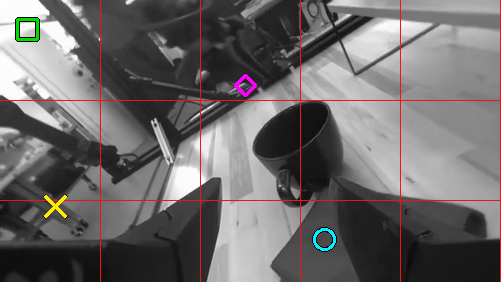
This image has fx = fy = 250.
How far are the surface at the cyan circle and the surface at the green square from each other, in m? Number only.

4.60

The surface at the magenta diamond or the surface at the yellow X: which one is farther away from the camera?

surface at the yellow X

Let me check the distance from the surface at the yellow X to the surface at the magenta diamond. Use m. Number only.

3.00

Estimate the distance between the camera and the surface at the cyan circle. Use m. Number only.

0.27

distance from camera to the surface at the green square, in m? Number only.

3.33

